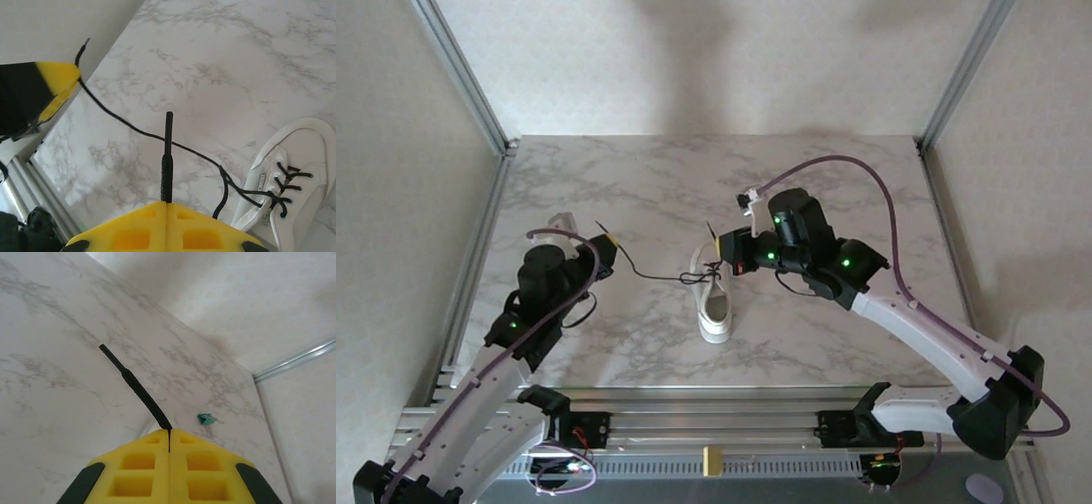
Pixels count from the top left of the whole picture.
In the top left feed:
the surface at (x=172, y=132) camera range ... 45 centimeters
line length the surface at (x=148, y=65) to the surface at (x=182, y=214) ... 50 centimeters
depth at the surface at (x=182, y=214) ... 8 centimeters
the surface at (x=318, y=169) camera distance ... 27 centimeters
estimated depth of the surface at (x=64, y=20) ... 62 centimeters
